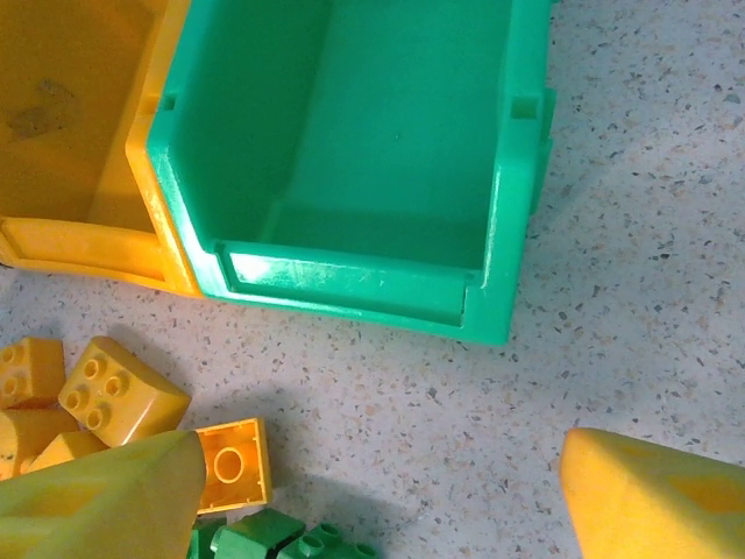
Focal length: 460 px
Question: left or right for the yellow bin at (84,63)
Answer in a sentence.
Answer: The side of the gripper that the yellow bin at (84,63) is on is the left.

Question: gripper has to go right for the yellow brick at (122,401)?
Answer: No

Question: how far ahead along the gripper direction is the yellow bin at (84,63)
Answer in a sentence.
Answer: The along-axis distance from the fingertips to the yellow bin at (84,63) works out to 0.20 m.

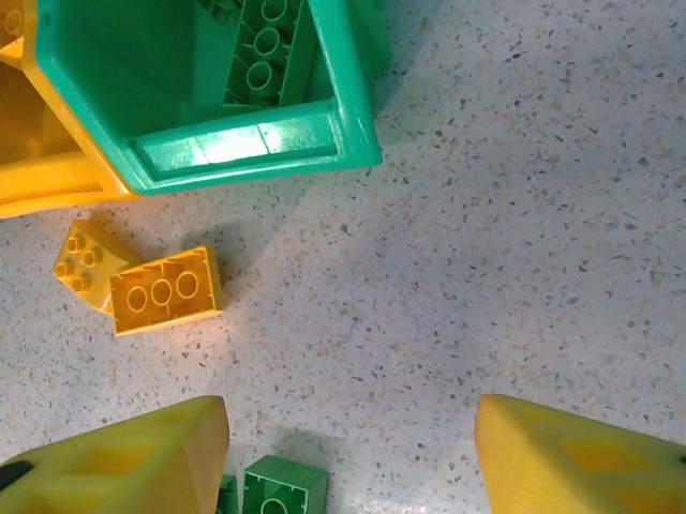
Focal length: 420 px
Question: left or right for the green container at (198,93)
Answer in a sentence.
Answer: The side of the gripper that the green container at (198,93) is on is the left.

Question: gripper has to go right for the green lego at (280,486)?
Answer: No

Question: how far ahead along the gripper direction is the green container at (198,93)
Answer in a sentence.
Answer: The along-axis distance from the fingertips to the green container at (198,93) works out to 0.17 m.

